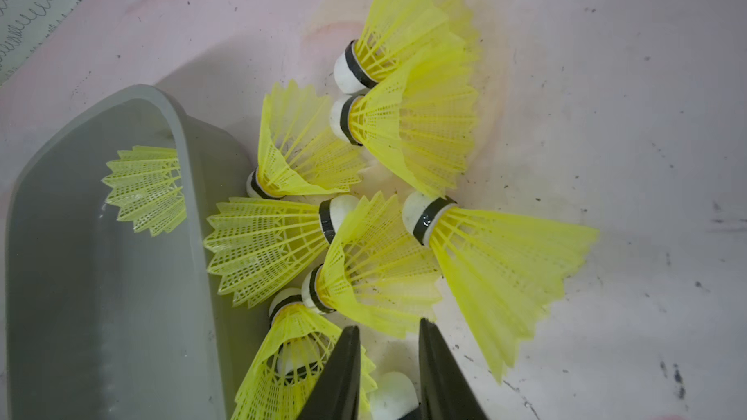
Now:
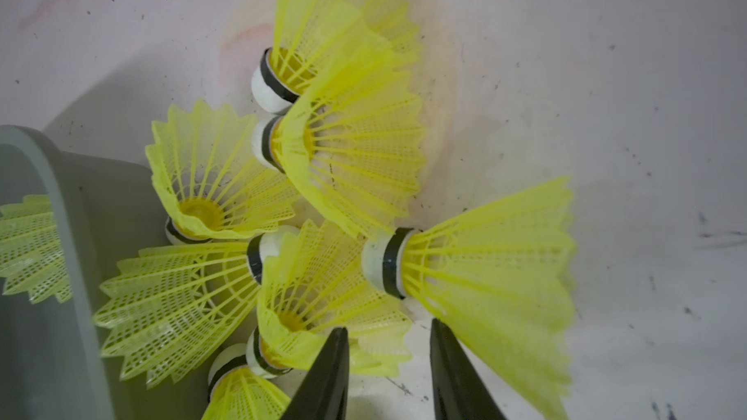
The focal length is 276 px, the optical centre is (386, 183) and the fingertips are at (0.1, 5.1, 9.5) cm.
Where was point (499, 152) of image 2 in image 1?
[541, 140]
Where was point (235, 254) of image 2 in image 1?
[308, 212]
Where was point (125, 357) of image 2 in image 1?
[222, 277]
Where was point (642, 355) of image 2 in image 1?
[653, 321]
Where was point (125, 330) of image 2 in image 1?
[225, 255]
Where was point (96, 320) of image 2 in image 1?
[205, 244]
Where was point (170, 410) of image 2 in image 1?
[240, 329]
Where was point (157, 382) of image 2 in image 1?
[239, 303]
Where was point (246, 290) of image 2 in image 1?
[315, 242]
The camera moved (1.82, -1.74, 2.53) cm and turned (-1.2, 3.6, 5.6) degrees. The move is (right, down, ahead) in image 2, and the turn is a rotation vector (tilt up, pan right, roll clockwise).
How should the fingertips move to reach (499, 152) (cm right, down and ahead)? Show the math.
Same point in image 1: (541, 140)
Lens distortion: small
With the camera's turn undone = (541, 140) rotated by (1.2, -3.6, -5.6) degrees = (515, 122)
Shift in y = 122 - 152 = -30 px
Pixels from centre = 122 - 183 = -61 px
Depth = (focal length * move down - pixels from centre * move ahead) / shift = (276 * (-1.74) - (-61) * 2.53) / (-30) = (-480.24 - (-154.33)) / (-30) = -325.91 / (-30) = 10.9 cm
Right of the camera = (x - centre x) * depth / focal length = (499 - 386) * 10.9 / 276 = 4.5 cm
Down from the camera = (y - centre y) * depth / focal length = (152 - 183) * 10.9 / 276 = -1.2 cm
From the fingertips = (right, down, depth) - fingertips = (4.5, -1.2, 10.9) - (0.1, 5.1, 9.5) = (4.4, -6.3, 1.4) cm
If I closed now, would that point be between the fingertips? no
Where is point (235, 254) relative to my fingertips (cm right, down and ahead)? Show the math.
Same point in image 1: (308, 212)
Lens distortion: small
With the camera's turn undone = (308, 212) rotated by (1.2, -3.6, -5.6) degrees = (292, 215)
Shift in x = 292 - 235 = 57 px
Pixels from centre = 292 - 386 = -94 px
Depth = (focal length * move right - pixels from centre * move ahead) / shift = (276 * 1.82 - (-94) * 2.53) / 57 = (502.32 - (-237.82)) / 57 = 740.14 / 57 = 13.0 cm
Right of the camera ~ -7.1 cm
Down from the camera ~ 3.1 cm
From the fingertips = (right, down, depth) - fingertips = (-7.1, 3.1, 13.0) - (0.1, 5.1, 9.5) = (-7.2, -2.0, 3.5) cm
If I closed now, would that point be between the fingertips? no
